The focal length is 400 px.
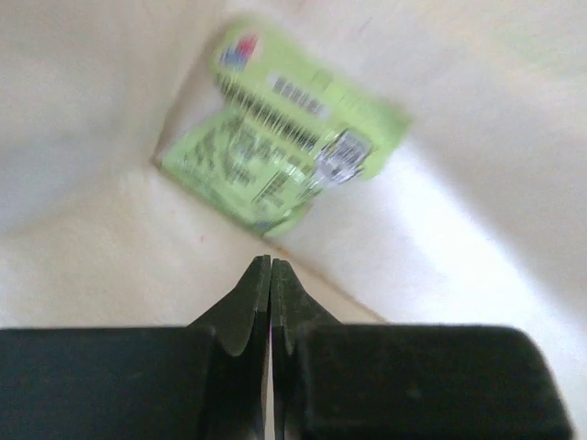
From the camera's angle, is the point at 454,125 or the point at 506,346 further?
the point at 454,125

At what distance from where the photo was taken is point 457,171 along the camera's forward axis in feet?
0.792

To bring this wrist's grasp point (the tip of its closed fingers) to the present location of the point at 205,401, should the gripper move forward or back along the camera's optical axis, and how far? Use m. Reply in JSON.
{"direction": "back", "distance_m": 0.114}

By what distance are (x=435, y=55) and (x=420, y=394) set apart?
0.245 meters

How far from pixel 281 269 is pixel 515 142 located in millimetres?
185

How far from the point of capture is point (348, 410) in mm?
30

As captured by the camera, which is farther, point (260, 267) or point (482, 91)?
point (482, 91)

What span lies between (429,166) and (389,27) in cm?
8.5

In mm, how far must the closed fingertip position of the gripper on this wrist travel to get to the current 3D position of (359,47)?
155

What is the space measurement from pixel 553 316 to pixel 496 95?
133mm

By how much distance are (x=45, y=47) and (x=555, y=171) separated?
0.292 metres

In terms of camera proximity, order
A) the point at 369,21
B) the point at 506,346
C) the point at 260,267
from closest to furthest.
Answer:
the point at 506,346 < the point at 260,267 < the point at 369,21

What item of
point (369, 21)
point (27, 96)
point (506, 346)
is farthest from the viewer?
point (369, 21)

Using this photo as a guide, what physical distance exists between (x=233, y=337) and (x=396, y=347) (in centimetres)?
4.9

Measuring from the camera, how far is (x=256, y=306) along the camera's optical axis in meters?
0.096

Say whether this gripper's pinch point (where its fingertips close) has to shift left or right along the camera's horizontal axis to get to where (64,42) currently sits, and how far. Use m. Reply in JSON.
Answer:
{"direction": "left", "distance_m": 0.110}

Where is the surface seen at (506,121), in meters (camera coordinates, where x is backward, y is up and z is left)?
(-0.239, 0.058, -0.126)

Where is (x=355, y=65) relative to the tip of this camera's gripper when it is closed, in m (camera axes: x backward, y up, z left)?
(-0.086, 0.110, -0.046)

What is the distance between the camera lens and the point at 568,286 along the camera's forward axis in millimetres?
234

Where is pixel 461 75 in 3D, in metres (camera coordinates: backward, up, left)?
(-0.238, 0.086, -0.100)

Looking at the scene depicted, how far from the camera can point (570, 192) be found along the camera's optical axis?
0.237 meters

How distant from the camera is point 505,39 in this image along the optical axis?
9.44 inches

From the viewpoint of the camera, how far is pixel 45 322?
199mm

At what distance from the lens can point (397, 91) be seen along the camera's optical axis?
239mm

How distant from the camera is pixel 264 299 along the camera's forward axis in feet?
0.337

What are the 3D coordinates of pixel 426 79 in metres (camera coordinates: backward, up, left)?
(-0.238, 0.084, -0.079)
